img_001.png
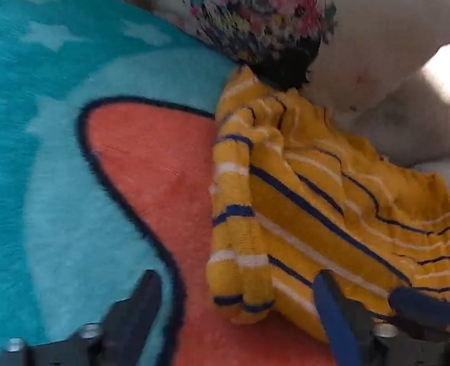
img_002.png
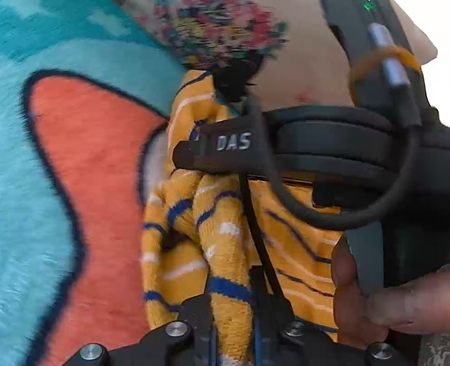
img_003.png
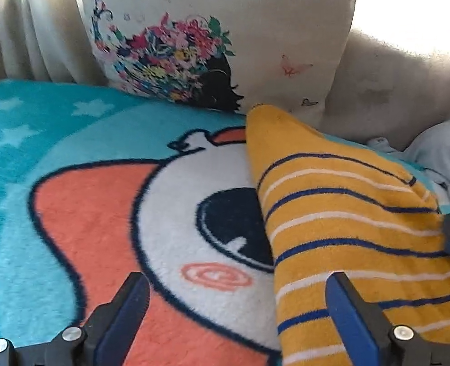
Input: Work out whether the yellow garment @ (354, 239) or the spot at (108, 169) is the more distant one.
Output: The spot at (108, 169).
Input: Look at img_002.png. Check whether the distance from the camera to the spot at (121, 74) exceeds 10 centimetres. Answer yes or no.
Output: Yes.
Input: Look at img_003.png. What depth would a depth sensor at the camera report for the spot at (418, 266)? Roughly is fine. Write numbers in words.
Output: Seventeen centimetres.
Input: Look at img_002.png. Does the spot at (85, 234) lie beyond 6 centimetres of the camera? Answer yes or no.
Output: Yes.
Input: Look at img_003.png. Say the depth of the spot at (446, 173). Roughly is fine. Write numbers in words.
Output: Thirty-four centimetres.
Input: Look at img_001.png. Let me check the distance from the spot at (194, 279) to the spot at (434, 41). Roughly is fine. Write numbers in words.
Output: Thirty-five centimetres.
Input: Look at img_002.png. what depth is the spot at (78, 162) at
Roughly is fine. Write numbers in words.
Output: Sixteen centimetres.
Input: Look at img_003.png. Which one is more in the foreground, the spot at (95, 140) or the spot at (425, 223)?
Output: The spot at (425, 223).
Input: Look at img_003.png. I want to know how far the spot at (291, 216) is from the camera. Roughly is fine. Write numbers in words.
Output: Eighteen centimetres.
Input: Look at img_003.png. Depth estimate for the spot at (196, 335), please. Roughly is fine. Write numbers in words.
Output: Sixteen centimetres.
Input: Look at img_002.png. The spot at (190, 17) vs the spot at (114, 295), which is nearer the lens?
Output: The spot at (114, 295).
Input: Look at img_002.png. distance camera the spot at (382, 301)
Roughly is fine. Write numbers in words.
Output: Eight centimetres.
